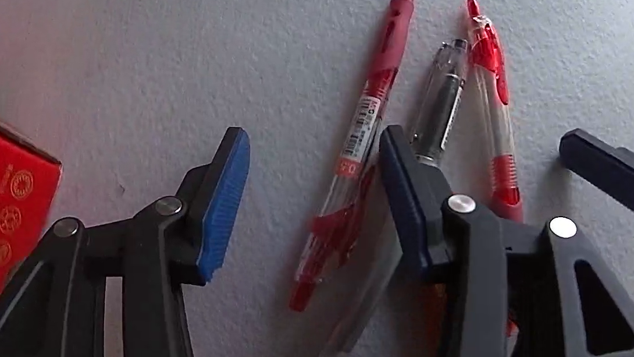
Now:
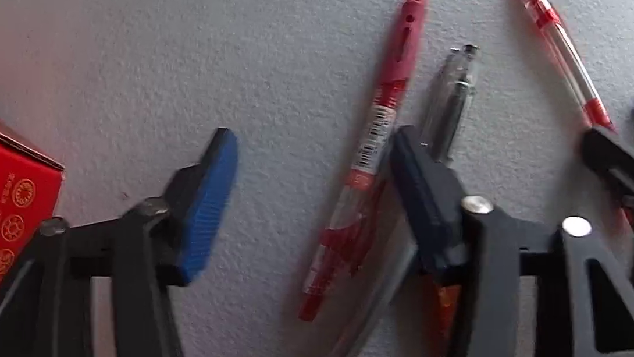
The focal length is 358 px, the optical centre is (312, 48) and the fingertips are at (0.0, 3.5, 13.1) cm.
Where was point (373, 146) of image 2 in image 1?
[359, 134]
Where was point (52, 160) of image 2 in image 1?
[50, 154]
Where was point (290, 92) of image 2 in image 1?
[283, 85]
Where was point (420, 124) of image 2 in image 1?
[411, 116]
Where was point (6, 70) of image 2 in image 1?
[7, 71]
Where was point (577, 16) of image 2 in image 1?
[567, 12]
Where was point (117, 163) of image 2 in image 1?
[113, 156]
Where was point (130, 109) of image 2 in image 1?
[126, 103]
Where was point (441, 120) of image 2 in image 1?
[432, 111]
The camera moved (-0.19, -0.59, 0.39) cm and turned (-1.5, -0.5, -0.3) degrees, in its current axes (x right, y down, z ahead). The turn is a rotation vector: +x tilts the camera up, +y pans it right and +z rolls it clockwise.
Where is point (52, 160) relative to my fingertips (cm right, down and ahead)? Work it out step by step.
Match in image 1: (50, 154)
Lens distortion: too large to triangulate
Depth ≈ 11.4 cm
Right of the camera ≈ -10.7 cm
Down from the camera ≈ 4.6 cm
Offset = (right, down, depth) - fingertips = (-10.7, 4.6, 11.4) - (0.0, 3.5, 13.1) = (-10.7, 1.1, -1.7) cm
Would the fingertips close on that exact spot? no
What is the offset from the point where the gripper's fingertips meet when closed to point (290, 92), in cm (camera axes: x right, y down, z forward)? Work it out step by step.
Match in image 1: (283, 85)
Lens distortion: small
With the camera's turn undone = (283, 85) rotated by (1.5, 0.5, 0.3) degrees = (286, 75)
Shift in y = 75 - 92 = -17 px
Pixels from centre = 75 - 48 = 27 px
Depth = (focal length * move down - pixels from centre * move ahead) / shift = (358 * (-0.59) - 27 * 0.39) / (-17) = (-211.22 - 10.53) / (-17) = -221.75 / (-17) = 13.0 cm
Right of the camera = (x - centre x) * depth / focal length = (290 - 312) * 13.0 / 358 = -0.8 cm
Down from the camera = (y - centre y) * depth / focal length = (92 - 48) * 13.0 / 358 = 1.6 cm
Offset = (right, down, depth) - fingertips = (-0.8, 1.6, 13.0) - (0.0, 3.5, 13.1) = (-0.8, -1.9, -0.1) cm
Would the fingertips close on that exact spot? maybe
